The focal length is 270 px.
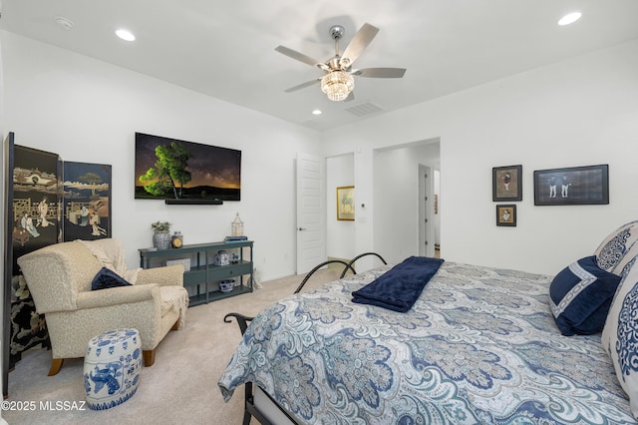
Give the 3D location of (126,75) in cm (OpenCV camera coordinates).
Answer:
(-236, -168, 333)

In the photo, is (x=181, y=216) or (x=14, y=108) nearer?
(x=14, y=108)

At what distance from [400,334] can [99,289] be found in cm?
237

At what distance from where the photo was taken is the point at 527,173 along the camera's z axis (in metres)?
3.40

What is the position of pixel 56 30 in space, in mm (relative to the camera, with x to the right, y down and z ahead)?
(-2521, -1746, 2613)

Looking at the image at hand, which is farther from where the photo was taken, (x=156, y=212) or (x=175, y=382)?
(x=156, y=212)

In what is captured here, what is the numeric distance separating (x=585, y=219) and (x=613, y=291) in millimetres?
2561

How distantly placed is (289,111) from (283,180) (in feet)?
3.98

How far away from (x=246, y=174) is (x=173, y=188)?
3.88ft

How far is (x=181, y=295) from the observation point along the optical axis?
8.93 feet

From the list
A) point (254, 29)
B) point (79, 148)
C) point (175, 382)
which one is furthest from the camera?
point (79, 148)

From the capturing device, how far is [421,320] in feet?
4.26

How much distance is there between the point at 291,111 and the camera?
4668mm

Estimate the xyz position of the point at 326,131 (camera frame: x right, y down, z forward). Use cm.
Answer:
(16, -172, 575)

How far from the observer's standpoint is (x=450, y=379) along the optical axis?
87 cm

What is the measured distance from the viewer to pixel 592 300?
118 cm

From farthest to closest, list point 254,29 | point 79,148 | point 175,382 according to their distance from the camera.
1. point 79,148
2. point 254,29
3. point 175,382

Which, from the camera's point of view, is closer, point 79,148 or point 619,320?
point 619,320

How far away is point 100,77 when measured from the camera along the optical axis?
10.3 ft

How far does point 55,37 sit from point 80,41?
0.20m

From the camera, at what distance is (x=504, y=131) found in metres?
3.56

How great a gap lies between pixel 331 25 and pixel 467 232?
3.15 m

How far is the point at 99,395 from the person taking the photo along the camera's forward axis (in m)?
1.73
